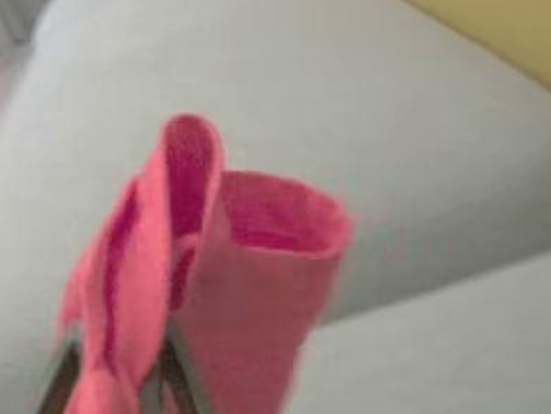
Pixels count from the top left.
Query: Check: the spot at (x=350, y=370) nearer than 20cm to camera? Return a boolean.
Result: false
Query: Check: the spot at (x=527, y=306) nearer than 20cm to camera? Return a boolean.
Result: false
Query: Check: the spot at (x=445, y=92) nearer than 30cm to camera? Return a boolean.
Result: false
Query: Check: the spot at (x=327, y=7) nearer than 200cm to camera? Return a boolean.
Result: true
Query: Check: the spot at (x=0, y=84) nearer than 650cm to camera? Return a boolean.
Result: true
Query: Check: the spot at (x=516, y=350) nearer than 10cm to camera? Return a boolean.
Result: false
